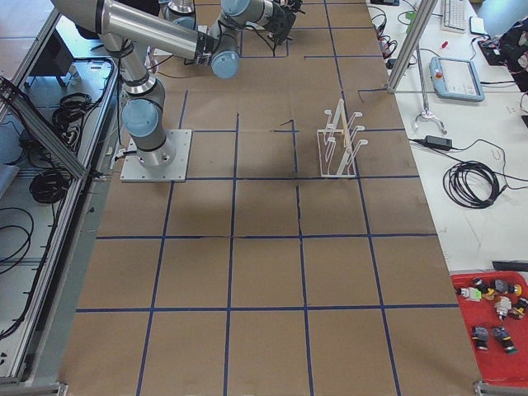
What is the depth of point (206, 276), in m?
0.995
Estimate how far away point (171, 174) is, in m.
1.176
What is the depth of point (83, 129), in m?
2.155
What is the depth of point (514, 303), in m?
0.989
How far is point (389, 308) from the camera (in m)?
0.937
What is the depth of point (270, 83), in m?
1.445
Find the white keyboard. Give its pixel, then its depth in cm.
(454, 19), 175.7 cm
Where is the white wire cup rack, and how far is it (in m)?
(337, 152), 1.228 m
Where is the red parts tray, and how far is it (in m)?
(494, 303), 0.999 m
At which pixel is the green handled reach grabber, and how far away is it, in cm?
(426, 113), 141.6 cm
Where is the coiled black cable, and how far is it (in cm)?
(466, 184), 121.1 cm
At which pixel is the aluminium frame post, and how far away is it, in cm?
(421, 17), 110.5 cm
